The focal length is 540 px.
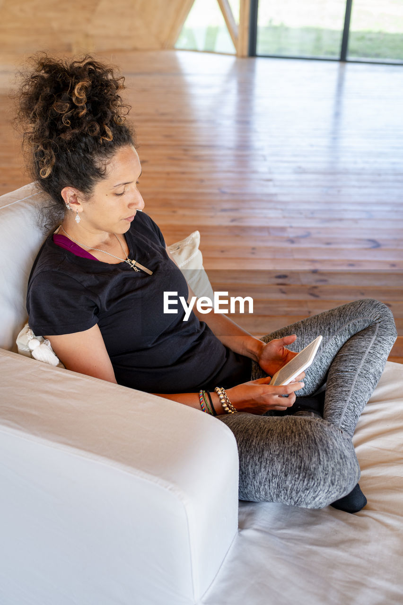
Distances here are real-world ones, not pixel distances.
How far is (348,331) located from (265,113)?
4426mm

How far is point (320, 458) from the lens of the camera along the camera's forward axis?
3.26 feet

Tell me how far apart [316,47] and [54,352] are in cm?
759

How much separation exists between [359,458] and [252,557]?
0.41 metres

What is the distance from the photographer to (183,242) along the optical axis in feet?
6.11

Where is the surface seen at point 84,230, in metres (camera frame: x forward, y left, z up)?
(1.25, 0.27, 0.17)

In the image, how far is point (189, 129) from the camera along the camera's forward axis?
4.86 metres

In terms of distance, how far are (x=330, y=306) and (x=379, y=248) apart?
0.67 m

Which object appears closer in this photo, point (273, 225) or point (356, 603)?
point (356, 603)

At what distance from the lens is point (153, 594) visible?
888mm

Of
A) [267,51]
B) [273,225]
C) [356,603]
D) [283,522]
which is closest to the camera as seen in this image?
[356,603]

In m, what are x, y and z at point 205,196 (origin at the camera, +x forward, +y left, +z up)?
(3.51, -0.03, 0.69)

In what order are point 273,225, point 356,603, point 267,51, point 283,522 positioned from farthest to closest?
point 267,51
point 273,225
point 283,522
point 356,603

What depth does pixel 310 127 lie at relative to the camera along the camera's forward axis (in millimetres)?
4883

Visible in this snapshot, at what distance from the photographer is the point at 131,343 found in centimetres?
125

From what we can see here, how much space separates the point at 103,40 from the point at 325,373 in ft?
27.2

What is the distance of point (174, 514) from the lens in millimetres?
773

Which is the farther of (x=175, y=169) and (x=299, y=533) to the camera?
(x=175, y=169)

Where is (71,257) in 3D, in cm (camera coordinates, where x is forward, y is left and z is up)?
(119, 29, 10)

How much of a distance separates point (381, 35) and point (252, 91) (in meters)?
2.39

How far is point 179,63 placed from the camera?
25.4 ft

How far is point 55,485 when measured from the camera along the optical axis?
2.87 ft

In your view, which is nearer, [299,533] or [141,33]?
[299,533]
